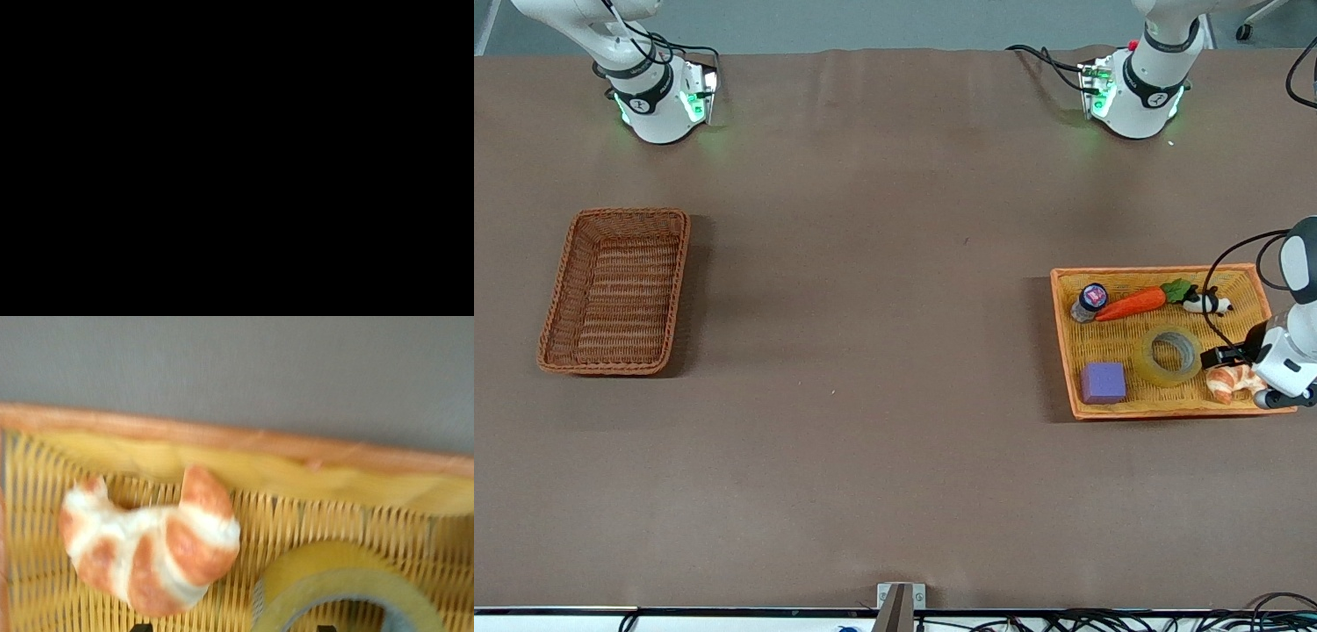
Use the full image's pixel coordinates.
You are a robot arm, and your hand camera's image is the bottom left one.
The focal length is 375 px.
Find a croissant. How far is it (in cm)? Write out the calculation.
Position in the image: (148, 543)
Edge pixels: (68, 554), (239, 533)
Size in pixels = √((239 − 68)² + (554 − 533)²) = 172 px
Physical size ≈ 9.6 cm
Distance from the camera = focal length × physical size / size in pixels = 375 × 9.6 / 172 = 20.9 cm
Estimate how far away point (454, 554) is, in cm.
24.5
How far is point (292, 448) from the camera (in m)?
0.171
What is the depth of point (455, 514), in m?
0.236
